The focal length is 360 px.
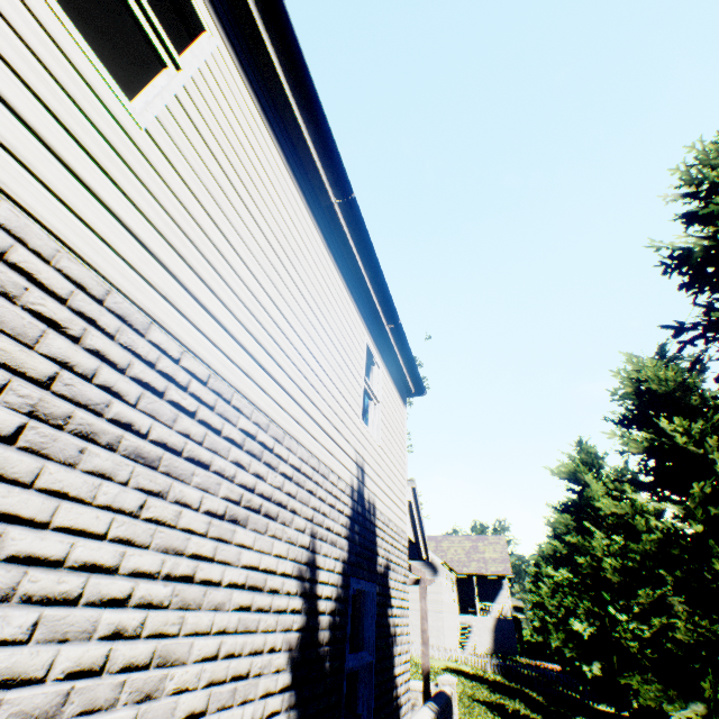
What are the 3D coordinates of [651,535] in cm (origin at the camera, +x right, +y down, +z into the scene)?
(653, 394, 805)

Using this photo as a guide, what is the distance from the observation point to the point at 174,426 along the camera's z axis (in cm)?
203

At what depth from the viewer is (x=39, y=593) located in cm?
133

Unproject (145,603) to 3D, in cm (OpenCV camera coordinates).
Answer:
(-102, 117, 172)

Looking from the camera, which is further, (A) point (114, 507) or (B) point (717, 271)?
(B) point (717, 271)

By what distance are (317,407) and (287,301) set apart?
3.81 feet

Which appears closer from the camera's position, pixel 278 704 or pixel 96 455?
pixel 96 455

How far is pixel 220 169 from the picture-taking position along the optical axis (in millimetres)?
2791

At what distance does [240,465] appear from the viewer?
253cm

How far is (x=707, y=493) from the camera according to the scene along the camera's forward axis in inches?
309

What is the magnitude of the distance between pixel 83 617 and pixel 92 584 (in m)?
0.11

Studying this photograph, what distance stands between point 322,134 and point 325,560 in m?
4.62

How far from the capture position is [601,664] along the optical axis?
46.2ft

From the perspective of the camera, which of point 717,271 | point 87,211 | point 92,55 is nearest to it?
point 87,211

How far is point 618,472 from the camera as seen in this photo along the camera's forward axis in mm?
13953

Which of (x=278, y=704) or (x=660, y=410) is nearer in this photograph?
(x=278, y=704)

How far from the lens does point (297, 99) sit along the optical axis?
12.8 feet

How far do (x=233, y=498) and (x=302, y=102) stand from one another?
13.2 ft

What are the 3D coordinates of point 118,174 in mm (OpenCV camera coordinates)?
(-1278, -980, 1907)

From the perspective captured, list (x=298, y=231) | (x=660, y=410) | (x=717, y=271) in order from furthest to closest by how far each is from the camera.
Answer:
(x=660, y=410)
(x=717, y=271)
(x=298, y=231)

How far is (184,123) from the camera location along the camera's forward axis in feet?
8.09

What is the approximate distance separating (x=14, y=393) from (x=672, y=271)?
861 cm

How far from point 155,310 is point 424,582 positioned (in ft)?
31.5
